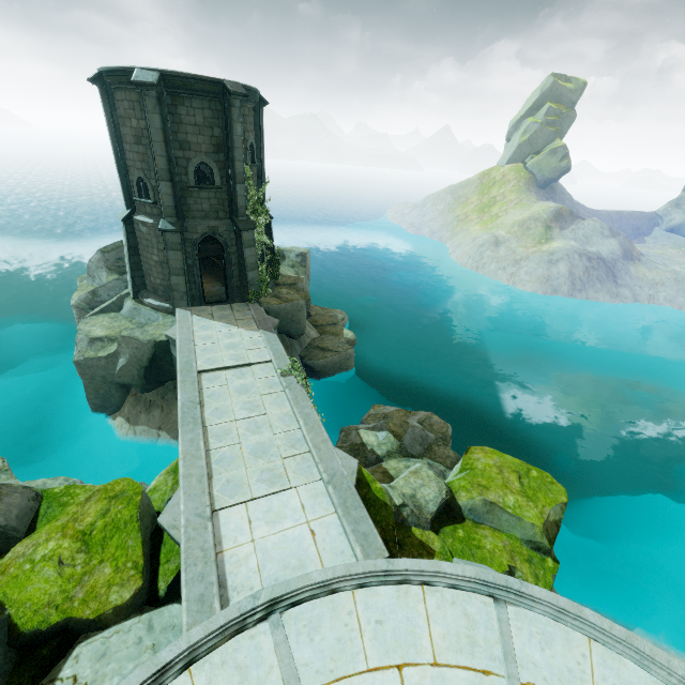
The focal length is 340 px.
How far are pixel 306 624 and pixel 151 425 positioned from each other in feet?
43.9

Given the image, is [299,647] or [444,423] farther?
[444,423]

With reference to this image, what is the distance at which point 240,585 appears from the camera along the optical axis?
7.02 meters

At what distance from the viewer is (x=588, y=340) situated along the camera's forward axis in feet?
113

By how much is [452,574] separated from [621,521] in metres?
15.5

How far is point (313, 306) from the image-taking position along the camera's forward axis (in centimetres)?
2880

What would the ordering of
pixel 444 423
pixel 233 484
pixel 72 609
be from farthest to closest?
1. pixel 444 423
2. pixel 233 484
3. pixel 72 609

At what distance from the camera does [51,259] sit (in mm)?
60344

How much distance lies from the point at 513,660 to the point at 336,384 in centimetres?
1821

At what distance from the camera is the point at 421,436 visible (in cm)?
1563

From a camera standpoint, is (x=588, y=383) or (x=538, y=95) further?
(x=538, y=95)

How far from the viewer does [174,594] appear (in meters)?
7.59

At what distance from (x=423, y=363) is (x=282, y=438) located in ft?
97.2

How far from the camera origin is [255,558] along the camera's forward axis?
24.6ft

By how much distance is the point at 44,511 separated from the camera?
28.7ft

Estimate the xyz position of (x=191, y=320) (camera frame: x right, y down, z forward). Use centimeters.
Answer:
(-719, -104, 1625)

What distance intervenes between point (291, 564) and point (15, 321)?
39403mm

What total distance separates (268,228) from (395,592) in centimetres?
1876

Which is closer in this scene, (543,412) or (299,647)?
(299,647)

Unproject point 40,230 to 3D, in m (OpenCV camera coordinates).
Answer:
(-66.16, -24.47, 74.94)

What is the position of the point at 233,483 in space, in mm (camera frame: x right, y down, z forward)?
(-2862, 3708, 9023)

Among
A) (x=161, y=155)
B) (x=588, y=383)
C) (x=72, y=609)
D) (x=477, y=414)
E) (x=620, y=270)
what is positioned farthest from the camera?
(x=620, y=270)

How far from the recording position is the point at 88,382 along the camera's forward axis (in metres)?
17.0
